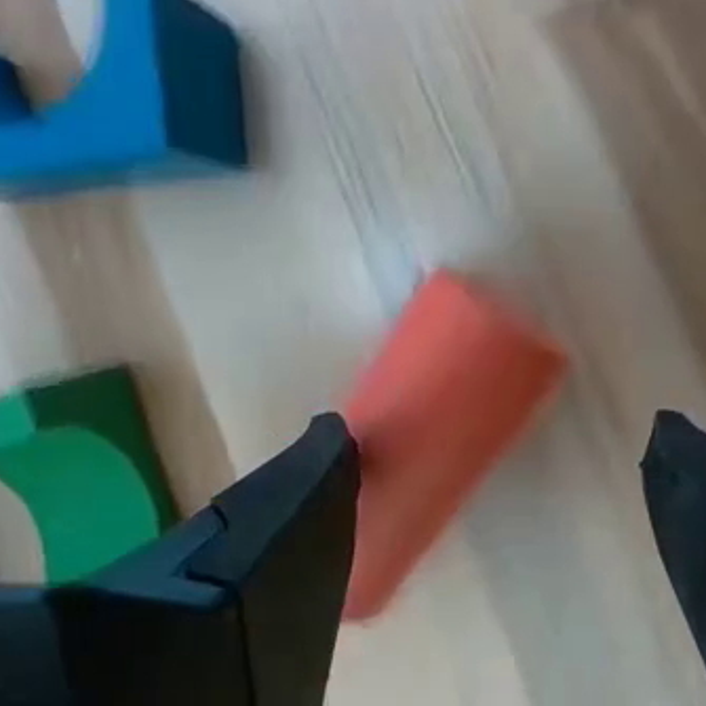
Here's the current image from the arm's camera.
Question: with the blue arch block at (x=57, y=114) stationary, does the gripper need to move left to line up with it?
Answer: Yes

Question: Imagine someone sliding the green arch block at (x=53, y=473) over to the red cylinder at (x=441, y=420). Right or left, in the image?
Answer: Right

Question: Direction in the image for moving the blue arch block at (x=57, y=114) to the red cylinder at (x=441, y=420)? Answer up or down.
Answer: Down

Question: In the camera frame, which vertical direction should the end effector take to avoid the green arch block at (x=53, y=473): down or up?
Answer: Up

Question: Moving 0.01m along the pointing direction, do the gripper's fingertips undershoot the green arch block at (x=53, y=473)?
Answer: Yes

